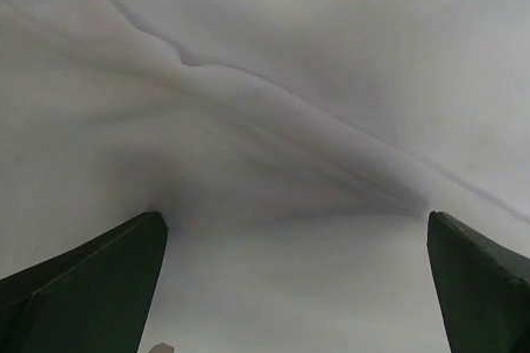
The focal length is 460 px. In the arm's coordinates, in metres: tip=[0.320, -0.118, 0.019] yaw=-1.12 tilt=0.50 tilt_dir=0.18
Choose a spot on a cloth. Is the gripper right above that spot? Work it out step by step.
Cloth: at (294, 58)
Where the gripper would land: (290, 209)
Gap right in the picture ~ 0.002 m
Gap up in the picture ~ 0.051 m
Picture right, in the arm's axes = (cos(yaw), sin(yaw)) = (cos(-1.12), sin(-1.12)) = (0.436, -0.900)
Picture up, in the arm's axes = (-sin(yaw), cos(yaw)) = (0.900, 0.436)
Move = gap right * picture right + gap up * picture up = 0.002 * (0.436, -0.900) + 0.051 * (0.900, 0.436) = (0.047, 0.020) m
Goal = tip + move = (0.320, -0.118) + (0.047, 0.020) = (0.367, -0.098) m
Distance to move = sqrt(0.047**2 + 0.020**2) = 0.051 m
Lined up (within 0.02 m)? 0.051 >= 0.02, so no
